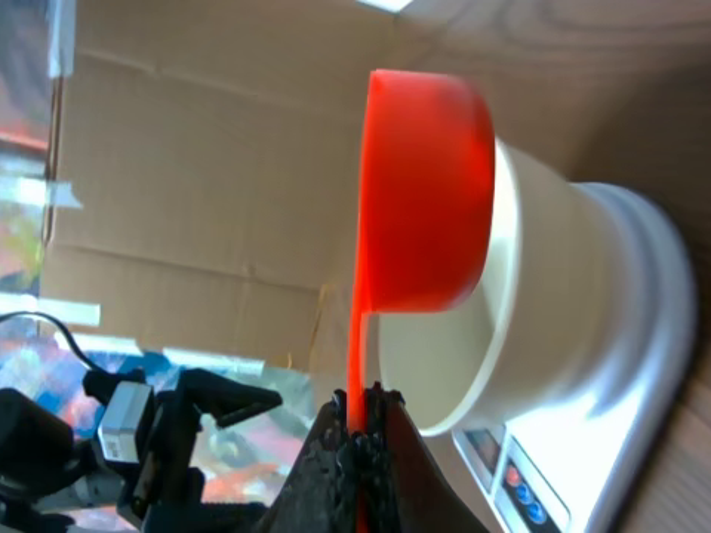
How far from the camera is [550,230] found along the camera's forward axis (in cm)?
20.2

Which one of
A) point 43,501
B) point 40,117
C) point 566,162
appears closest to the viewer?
point 566,162

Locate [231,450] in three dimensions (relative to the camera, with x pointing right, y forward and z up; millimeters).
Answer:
(-305, 1183, -456)

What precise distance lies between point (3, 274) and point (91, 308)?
7.29 inches

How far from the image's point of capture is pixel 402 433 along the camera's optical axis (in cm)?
7.5

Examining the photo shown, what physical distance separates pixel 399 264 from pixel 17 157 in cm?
109.0

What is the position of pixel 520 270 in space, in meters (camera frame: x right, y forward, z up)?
(0.065, 0.190, -0.001)

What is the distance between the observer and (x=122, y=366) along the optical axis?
108.1 centimetres

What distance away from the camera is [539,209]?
203mm

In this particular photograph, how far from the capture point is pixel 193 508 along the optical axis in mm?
340

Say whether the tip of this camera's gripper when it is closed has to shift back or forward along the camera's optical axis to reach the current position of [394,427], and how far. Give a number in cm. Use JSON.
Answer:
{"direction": "back", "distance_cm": 1.8}

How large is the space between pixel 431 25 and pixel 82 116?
0.681 m

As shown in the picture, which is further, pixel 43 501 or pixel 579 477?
pixel 43 501

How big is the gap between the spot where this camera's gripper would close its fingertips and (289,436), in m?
1.175

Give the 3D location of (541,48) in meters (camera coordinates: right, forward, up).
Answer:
(0.154, 0.396, 0.181)

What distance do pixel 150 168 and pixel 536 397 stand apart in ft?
3.042

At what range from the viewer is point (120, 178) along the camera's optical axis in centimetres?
95.9

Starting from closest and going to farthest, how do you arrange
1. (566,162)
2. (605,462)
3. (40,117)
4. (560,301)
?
(560,301)
(605,462)
(566,162)
(40,117)

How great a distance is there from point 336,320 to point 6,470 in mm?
646

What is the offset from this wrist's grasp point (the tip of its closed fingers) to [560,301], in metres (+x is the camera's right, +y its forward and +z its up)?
(0.087, 0.106, 0.020)

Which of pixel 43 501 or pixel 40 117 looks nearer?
pixel 43 501

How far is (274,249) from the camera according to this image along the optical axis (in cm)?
104.2

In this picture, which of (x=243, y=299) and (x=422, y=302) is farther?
(x=243, y=299)

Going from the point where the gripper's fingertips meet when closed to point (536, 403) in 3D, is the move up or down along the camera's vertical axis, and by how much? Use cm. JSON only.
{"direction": "down", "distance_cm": 3.0}

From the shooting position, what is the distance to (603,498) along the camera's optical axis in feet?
0.763

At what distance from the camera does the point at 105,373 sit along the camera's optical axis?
0.349m

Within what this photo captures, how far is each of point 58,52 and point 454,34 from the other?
2.433 feet
